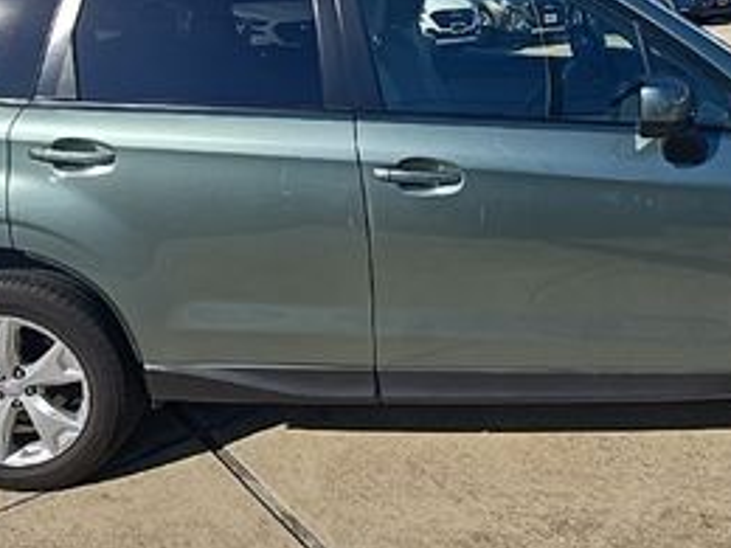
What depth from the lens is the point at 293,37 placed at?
9.67 feet

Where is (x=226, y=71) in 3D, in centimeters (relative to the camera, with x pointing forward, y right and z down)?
(297, -44, -65)

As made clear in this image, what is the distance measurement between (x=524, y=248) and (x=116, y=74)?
1.40 metres

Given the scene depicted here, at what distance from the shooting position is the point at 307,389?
315 cm

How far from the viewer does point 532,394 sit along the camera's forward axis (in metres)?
3.08

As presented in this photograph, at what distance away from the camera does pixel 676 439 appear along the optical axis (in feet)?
11.0

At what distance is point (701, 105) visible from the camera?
9.25ft

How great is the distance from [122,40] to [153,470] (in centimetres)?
146

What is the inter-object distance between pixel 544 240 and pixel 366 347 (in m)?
0.66

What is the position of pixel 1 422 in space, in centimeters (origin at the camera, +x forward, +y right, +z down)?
(333, -117, 46)

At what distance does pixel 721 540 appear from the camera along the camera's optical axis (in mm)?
2852

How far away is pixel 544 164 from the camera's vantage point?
9.19 ft

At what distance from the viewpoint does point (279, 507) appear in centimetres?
319

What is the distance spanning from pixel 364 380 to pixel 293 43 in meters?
1.10

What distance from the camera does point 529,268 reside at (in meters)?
2.90

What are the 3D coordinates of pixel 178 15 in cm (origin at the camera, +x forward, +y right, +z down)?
(301, -60, -84)

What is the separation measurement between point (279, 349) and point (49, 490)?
94cm

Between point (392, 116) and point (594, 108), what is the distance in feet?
2.13
